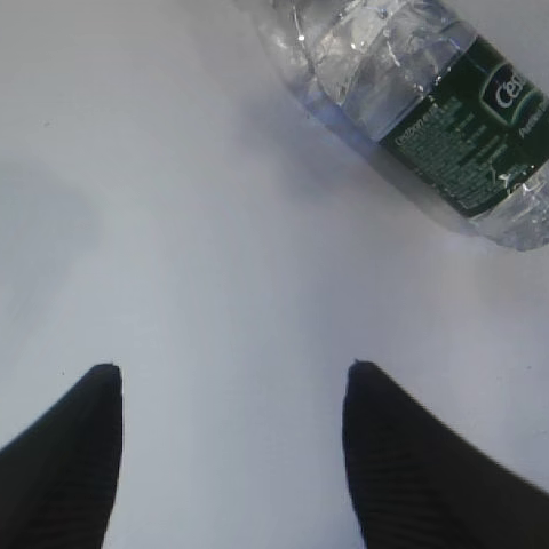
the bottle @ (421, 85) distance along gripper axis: 14.0 centimeters
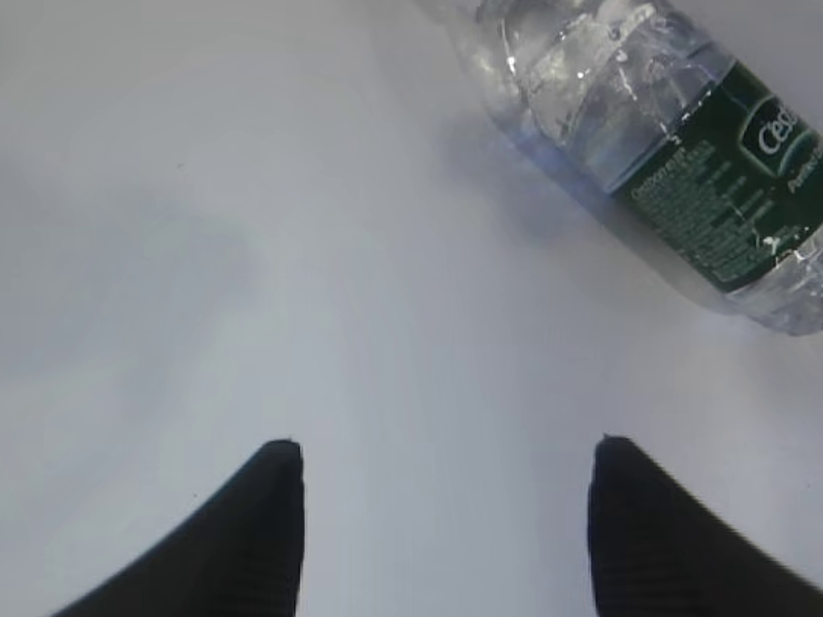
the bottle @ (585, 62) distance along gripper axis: 15.5 centimeters
